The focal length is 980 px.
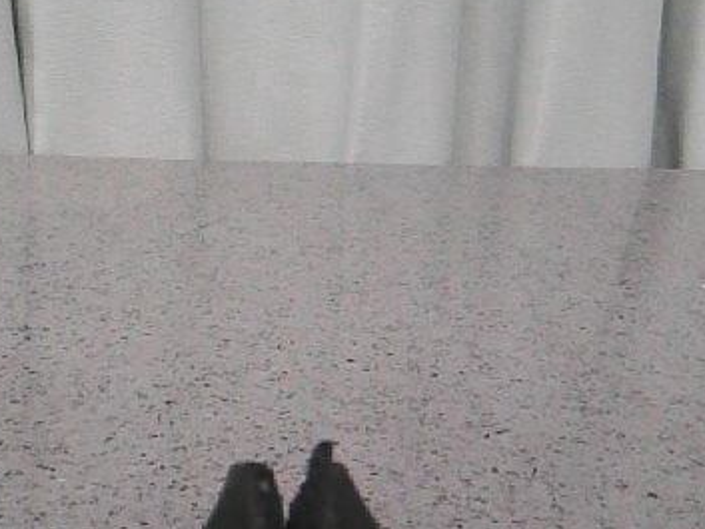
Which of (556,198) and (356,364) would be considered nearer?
(356,364)

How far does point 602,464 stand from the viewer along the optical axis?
317 mm

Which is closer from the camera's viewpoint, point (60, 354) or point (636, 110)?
point (60, 354)

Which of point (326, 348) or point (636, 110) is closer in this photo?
point (326, 348)

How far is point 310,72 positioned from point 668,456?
346 millimetres

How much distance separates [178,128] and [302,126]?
3.02 inches

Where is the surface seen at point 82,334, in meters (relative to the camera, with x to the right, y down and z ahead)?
(-0.103, 0.027, 0.371)

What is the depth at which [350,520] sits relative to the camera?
97 millimetres

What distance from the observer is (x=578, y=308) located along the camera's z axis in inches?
16.96

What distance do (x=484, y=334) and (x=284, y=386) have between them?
0.095 meters

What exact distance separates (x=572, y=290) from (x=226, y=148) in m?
0.261

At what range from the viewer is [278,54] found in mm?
594

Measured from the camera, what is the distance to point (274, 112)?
608 millimetres

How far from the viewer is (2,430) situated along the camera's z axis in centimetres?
30.6

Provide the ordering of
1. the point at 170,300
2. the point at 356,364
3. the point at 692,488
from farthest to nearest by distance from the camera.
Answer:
1. the point at 170,300
2. the point at 356,364
3. the point at 692,488

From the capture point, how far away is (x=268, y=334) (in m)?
0.384

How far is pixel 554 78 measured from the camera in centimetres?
60.9

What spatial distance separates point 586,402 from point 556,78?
0.306 metres

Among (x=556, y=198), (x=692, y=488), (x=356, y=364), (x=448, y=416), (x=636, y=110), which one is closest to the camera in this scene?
(x=692, y=488)

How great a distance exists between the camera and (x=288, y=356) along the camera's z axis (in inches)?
14.47

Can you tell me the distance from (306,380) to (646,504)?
0.119 m

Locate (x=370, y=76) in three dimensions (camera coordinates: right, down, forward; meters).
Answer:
(0.011, -0.112, 0.587)

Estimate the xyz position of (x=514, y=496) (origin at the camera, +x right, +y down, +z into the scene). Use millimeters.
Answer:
(48, 68, 296)
